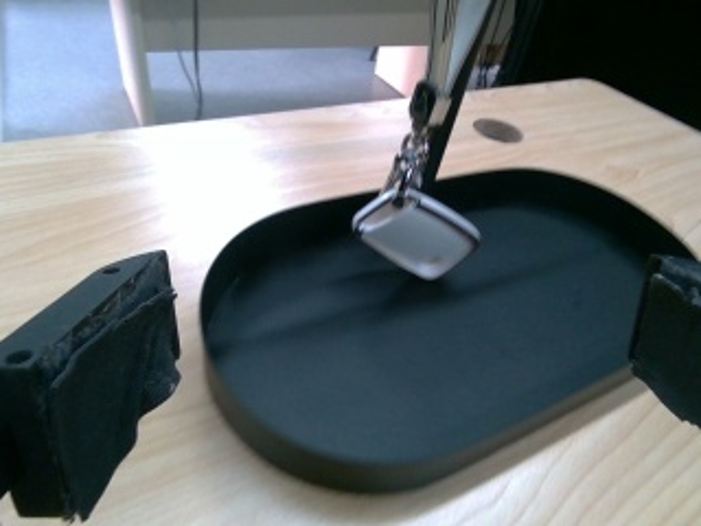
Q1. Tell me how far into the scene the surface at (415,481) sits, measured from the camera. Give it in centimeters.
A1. approx. 18.1cm

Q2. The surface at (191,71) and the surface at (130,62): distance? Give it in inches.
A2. approx. 16.9in

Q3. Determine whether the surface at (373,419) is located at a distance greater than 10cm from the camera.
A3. yes

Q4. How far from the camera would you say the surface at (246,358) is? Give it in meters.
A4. approx. 0.222m

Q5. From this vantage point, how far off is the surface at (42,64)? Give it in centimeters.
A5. approx. 186.4cm

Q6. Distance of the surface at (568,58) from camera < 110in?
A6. yes

